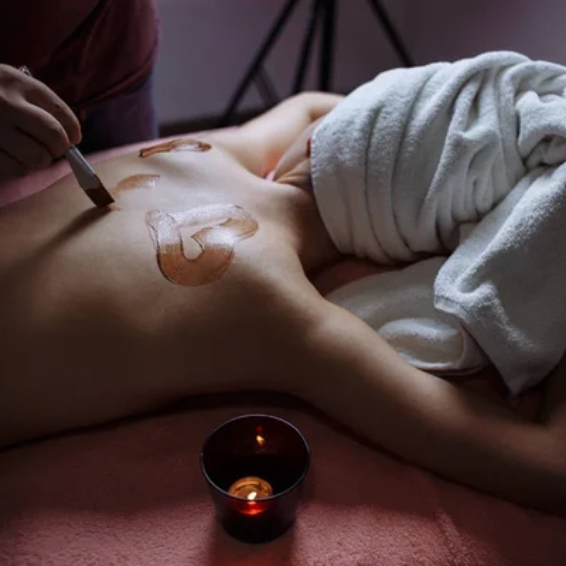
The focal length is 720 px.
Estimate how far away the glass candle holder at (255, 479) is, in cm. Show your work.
Endpoints: (255, 414), (255, 543)
Actual size ≈ 13.3 cm
Size in pixels = 543 − 414 = 129 px
Distance = focal length × actual size / size in pixels = 720 × 13.3 / 129 = 74.2 cm
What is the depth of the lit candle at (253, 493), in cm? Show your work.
Endpoints: (227, 494), (273, 494)
Actual size ≈ 4.7 cm
Size in pixels = 273 − 227 = 46 px
Distance = focal length × actual size / size in pixels = 720 × 4.7 / 46 = 73.6 cm
